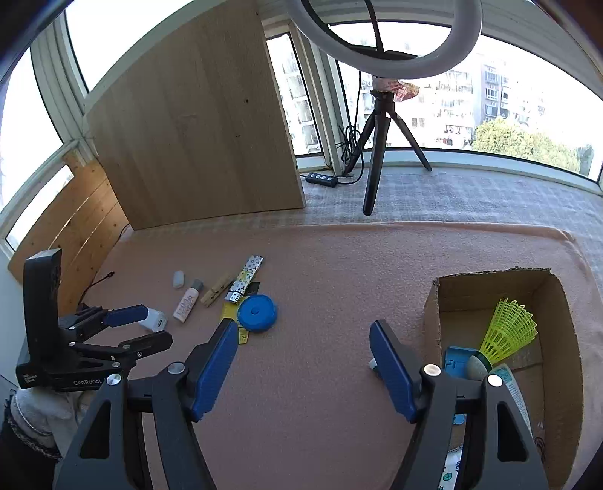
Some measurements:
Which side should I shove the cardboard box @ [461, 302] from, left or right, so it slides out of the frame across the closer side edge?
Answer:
left
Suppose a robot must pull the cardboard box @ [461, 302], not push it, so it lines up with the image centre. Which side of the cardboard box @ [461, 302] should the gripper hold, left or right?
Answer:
left
